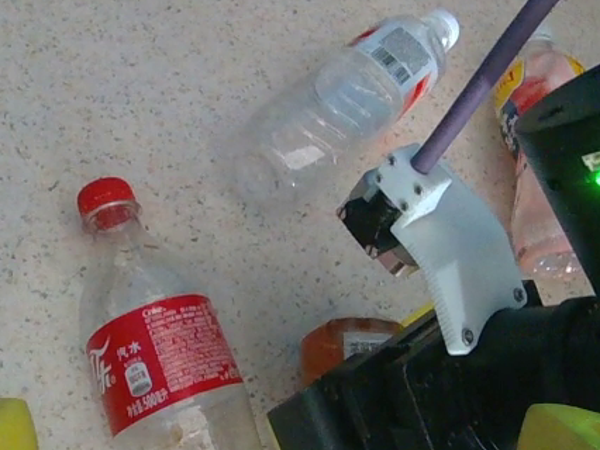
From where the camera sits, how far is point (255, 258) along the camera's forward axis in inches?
13.07

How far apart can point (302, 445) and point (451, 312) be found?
0.079 meters

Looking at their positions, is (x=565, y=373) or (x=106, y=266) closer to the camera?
(x=565, y=373)

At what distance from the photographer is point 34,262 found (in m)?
0.285

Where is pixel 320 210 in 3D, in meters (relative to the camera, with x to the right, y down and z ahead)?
(0.013, -0.010, 0.364)

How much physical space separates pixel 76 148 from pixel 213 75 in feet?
0.367

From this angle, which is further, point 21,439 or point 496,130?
point 496,130

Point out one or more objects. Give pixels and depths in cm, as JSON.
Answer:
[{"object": "white-capped bottle", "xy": [395, 49], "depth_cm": 36.3}]

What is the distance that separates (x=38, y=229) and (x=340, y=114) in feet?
0.606

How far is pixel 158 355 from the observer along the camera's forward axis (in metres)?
0.230

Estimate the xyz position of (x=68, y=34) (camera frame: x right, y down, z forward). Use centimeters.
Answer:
(-15.4, -12.7, 35.6)

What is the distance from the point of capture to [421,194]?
0.660 ft

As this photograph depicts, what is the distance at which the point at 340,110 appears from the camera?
0.331 m

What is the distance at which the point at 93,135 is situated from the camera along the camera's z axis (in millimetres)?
330

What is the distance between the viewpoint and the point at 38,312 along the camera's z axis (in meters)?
0.275

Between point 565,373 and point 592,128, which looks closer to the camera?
point 592,128

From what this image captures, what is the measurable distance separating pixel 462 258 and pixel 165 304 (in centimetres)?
12.8

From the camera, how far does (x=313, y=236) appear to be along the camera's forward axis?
0.353m
